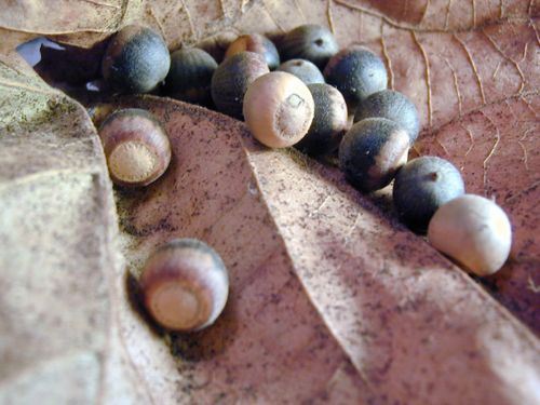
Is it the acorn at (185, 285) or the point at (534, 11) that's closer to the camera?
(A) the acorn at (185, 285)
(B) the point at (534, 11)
A
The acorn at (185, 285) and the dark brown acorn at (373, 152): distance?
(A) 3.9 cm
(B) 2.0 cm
A
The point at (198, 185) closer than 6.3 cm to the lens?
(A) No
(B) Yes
A
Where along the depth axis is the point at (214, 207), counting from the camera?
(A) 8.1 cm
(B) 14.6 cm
B
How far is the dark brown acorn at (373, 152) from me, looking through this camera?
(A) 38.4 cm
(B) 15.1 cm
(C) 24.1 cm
B
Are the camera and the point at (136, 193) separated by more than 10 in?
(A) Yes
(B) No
B
